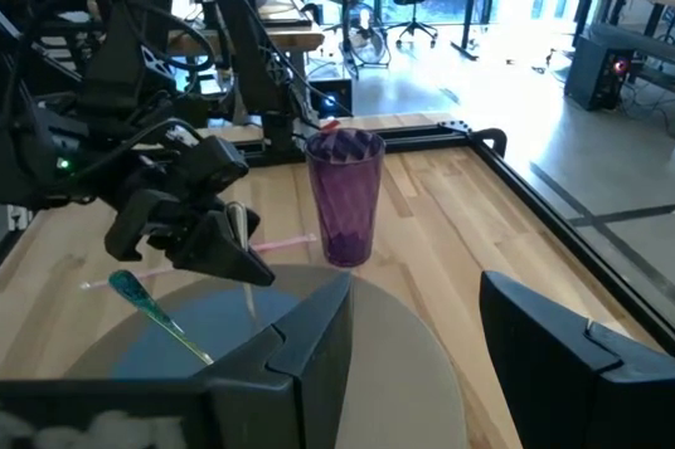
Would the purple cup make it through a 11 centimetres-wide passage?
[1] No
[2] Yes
2

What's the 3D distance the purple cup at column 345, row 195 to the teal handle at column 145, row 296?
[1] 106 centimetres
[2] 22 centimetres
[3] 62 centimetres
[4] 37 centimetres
2

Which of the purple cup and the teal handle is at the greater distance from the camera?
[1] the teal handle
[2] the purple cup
2

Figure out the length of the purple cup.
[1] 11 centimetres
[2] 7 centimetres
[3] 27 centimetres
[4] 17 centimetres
4

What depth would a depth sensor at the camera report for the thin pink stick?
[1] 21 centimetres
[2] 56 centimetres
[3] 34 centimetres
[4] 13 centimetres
2

